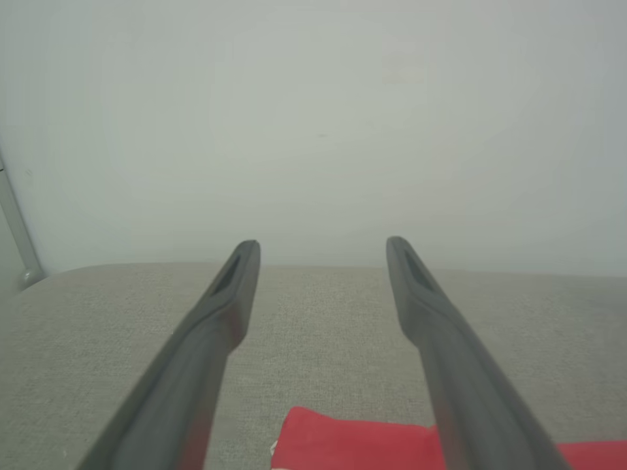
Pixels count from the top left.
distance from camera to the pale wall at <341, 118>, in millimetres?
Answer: 526
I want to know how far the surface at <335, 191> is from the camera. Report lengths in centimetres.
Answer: 57.9
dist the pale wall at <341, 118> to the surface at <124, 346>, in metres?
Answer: 0.428
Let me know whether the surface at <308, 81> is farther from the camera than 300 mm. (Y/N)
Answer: Y
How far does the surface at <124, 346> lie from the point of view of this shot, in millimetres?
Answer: 317
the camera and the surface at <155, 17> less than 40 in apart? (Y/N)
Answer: Y
